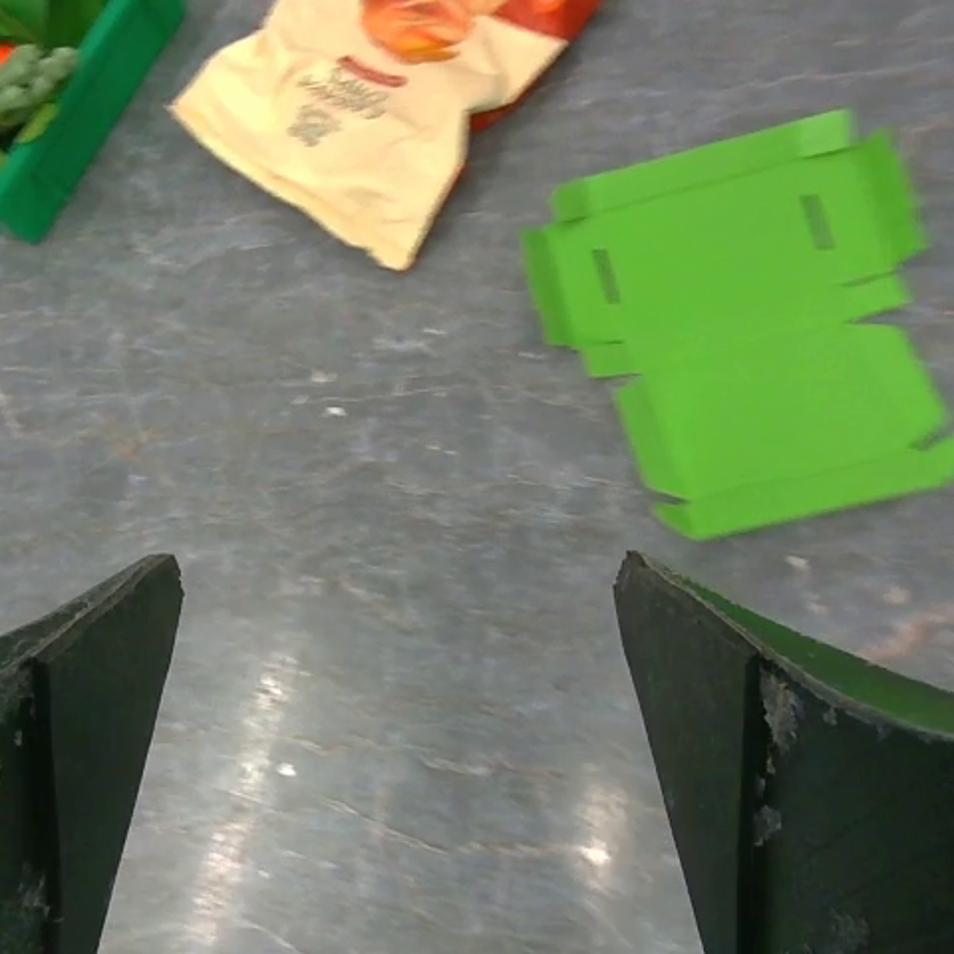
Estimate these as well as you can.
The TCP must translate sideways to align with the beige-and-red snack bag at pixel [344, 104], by 0.031 meters to the left.
